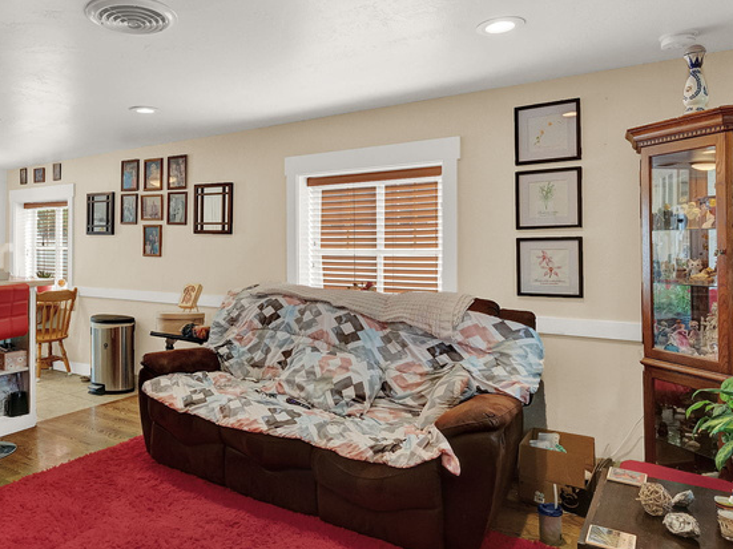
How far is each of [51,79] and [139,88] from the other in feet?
1.63

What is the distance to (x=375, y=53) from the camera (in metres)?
2.90

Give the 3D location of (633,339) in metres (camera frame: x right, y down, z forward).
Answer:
(1.37, 0.34, 3.36)

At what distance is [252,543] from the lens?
2543 millimetres

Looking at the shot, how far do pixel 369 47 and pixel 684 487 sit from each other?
7.04 feet

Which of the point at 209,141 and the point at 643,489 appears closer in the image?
the point at 643,489

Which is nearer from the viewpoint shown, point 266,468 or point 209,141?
point 266,468

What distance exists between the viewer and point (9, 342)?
153 inches

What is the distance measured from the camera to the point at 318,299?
12.3ft

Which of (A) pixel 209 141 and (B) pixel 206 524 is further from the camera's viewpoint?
(A) pixel 209 141

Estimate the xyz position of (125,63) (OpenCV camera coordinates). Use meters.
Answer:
(-1.26, -1.11, 2.83)

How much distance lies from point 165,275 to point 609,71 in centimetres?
377

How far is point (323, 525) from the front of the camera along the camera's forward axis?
108 inches

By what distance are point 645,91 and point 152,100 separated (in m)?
2.83

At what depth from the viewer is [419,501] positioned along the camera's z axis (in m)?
2.50

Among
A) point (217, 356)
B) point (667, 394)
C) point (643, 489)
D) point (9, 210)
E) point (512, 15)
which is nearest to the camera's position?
point (643, 489)

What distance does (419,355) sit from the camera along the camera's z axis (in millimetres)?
3320

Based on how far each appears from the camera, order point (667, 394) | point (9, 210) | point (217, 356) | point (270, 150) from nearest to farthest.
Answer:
point (667, 394)
point (217, 356)
point (270, 150)
point (9, 210)

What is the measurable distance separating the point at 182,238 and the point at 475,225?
2.62m

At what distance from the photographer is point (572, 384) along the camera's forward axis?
353cm

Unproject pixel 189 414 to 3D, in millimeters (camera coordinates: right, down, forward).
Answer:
(-979, 764, 3063)

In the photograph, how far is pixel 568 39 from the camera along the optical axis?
283 cm

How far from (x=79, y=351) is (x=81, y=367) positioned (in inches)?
6.8
